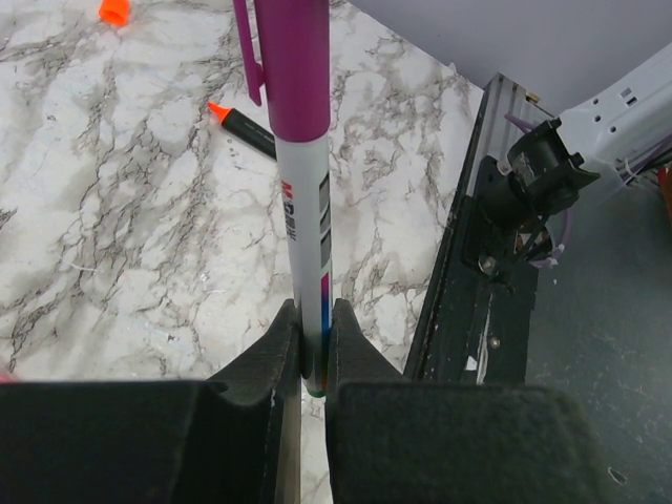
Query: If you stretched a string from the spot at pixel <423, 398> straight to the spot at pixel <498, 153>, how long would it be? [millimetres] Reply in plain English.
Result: Approximately 662 mm.
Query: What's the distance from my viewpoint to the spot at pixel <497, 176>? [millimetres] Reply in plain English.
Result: Depth: 591 mm.
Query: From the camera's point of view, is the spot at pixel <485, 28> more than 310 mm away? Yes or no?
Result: yes
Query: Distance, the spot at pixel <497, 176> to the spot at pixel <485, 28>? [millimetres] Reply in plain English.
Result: Straight line: 266 mm.
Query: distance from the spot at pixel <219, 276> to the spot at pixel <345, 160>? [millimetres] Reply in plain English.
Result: Close to 220 mm.
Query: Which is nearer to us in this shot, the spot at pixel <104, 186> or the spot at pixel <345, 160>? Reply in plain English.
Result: Pretty sure it's the spot at pixel <104, 186>.
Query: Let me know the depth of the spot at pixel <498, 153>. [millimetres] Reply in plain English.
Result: 627 mm from the camera.
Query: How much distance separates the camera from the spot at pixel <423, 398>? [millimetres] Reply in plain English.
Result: The camera is 33 mm from the spot at pixel <423, 398>.
